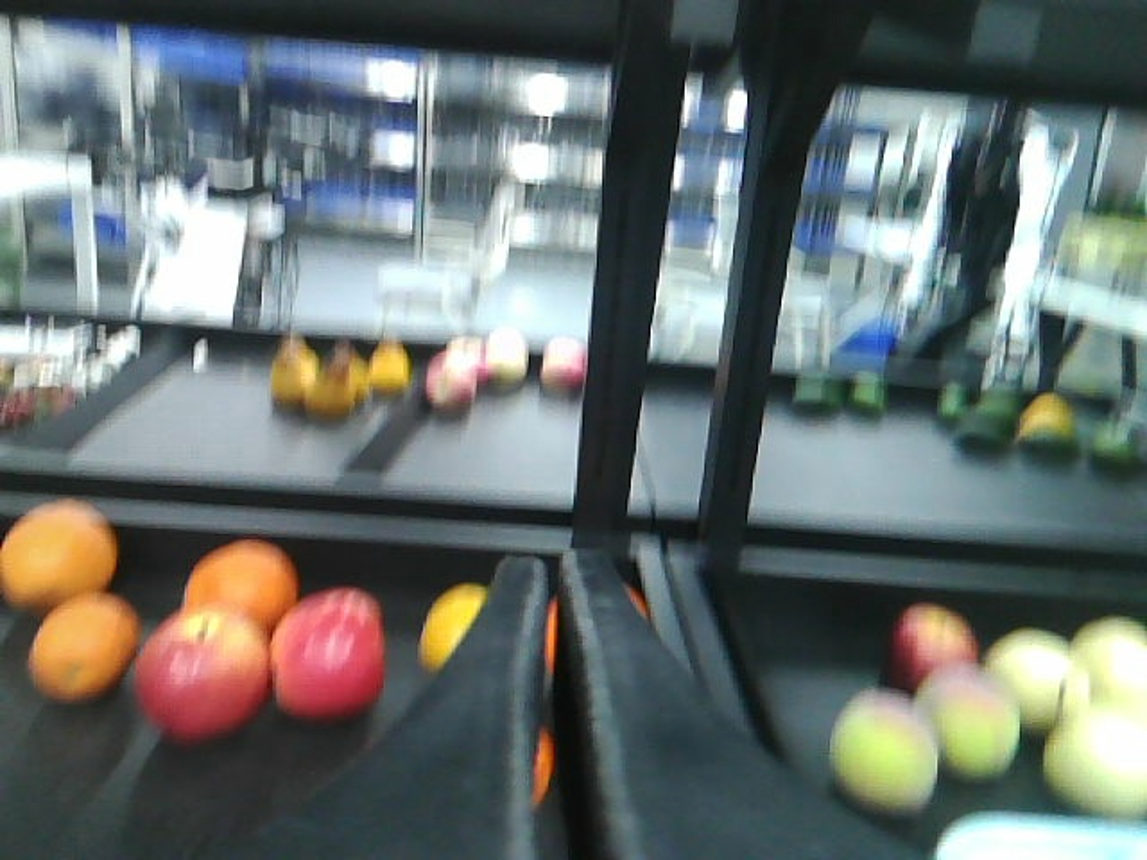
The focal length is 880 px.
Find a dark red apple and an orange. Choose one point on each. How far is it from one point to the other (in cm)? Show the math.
Dark red apple: pixel (328, 644), depth ≈ 66.1 cm
Orange: pixel (85, 644), depth ≈ 67.6 cm
Difference in the image plane ≈ 18.8 cm
Depth difference = 67.6 - 66.1 = 1.5 cm
Total distance = √(difference in the image plane² + depth difference²) = √(18.8² + 1.5²) = 18.9 cm
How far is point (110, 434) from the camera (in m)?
1.23
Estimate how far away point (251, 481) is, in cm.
95.7
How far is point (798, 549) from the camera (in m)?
0.96
